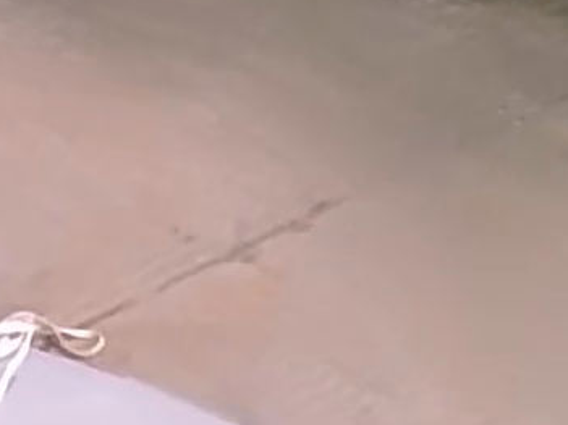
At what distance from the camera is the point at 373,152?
156.7 centimetres

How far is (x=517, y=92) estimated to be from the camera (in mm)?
1734

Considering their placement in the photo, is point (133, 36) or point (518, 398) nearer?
point (518, 398)

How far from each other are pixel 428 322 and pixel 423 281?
0.304 ft

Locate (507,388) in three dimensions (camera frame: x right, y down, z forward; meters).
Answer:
(0.221, 0.175, 1.116)

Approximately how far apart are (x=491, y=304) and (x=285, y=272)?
0.770 feet

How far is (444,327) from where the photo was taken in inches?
47.24

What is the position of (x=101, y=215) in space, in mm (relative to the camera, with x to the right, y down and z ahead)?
(-221, 4, 1409)

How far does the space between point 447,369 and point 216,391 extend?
232mm

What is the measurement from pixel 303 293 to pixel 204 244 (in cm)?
13.2

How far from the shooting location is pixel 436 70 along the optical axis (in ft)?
6.272

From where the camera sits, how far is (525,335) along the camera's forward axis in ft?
3.929

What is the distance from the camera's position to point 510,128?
1602 millimetres

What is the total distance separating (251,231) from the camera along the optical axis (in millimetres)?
1344

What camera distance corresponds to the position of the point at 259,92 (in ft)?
5.465

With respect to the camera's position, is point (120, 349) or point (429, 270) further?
point (429, 270)

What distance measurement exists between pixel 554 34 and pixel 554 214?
0.527 m

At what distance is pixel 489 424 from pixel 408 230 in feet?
1.207

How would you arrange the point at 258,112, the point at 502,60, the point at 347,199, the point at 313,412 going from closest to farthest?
the point at 313,412
the point at 347,199
the point at 258,112
the point at 502,60

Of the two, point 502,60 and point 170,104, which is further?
point 502,60

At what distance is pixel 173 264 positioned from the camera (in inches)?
51.02

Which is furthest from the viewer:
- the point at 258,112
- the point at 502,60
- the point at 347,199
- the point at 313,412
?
the point at 502,60

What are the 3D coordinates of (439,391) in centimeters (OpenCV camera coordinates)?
(15.2, 17.6, 110.5)
